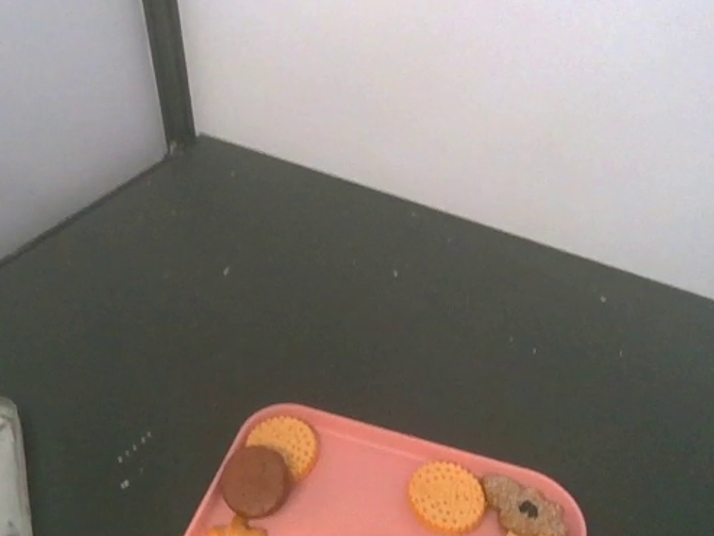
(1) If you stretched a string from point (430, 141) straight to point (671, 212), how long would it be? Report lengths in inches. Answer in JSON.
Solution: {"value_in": 8.7}
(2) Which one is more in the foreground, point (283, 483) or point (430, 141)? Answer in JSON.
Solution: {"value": "point (283, 483)"}
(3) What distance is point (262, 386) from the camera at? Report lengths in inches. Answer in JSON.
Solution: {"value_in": 18.4}
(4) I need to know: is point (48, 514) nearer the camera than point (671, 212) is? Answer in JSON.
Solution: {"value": true}
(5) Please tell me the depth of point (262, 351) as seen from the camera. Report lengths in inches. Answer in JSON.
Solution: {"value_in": 19.5}
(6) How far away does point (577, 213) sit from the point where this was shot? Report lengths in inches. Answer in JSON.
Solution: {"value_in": 24.0}
